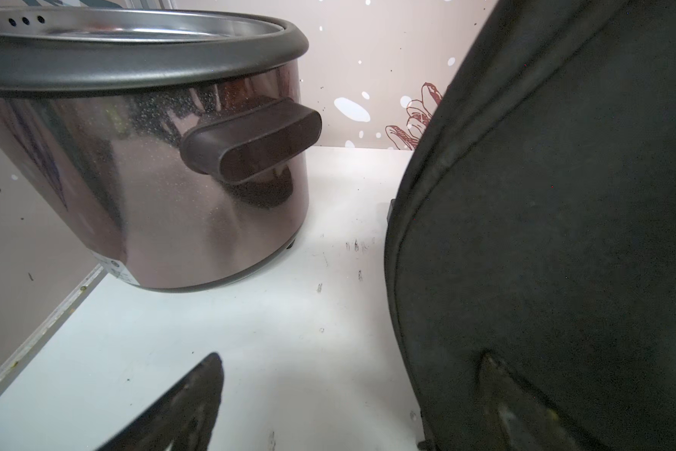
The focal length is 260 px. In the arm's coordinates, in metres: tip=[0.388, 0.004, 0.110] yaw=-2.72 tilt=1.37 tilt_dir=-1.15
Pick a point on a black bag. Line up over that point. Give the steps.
Black bag: at (589, 74)
Spot straight below the gripper: (345, 441)
Error right in the picture ≈ 0.055 m
Error up in the picture ≈ 0.025 m
Picture right, in the arm's axes = (cos(yaw), sin(yaw)) = (cos(-2.72), sin(-2.72)) = (-0.912, -0.409)
Picture up, in the arm's axes = (-sin(yaw), cos(yaw)) = (0.409, -0.912)
Move = error right × picture right + error up × picture up = 0.055 × (-0.912, -0.409) + 0.025 × (0.409, -0.912) = (-0.040, -0.045) m
Goal = tip + move = (0.388, 0.004) + (-0.040, -0.045) = (0.348, -0.041) m
Length of the move = √((-0.040)² + (-0.045)²) = 0.060 m
Lined up before moving (within 0.02 m)? 0.060 ≥ 0.02, so no
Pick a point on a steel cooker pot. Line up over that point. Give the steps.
Steel cooker pot: at (147, 118)
Spot straight below the gripper: (345, 441)
Error right in the picture ≈ -0.098 m
Error up in the picture ≈ 0.079 m
Picture right, in the arm's axes = (cos(yaw), sin(yaw)) = (cos(-2.72), sin(-2.72)) = (-0.912, -0.409)
Picture up, in the arm's axes = (-sin(yaw), cos(yaw)) = (0.409, -0.912)
Move = error right × picture right + error up × picture up = -0.098 × (-0.912, -0.409) + 0.079 × (0.409, -0.912) = (0.122, -0.032) m
Goal = tip + move = (0.388, 0.004) + (0.122, -0.032) = (0.510, -0.028) m
Length of the move = √(0.122² + (-0.032)²) = 0.126 m
Lined up before moving (within 0.02 m)? 0.126 ≥ 0.02, so no
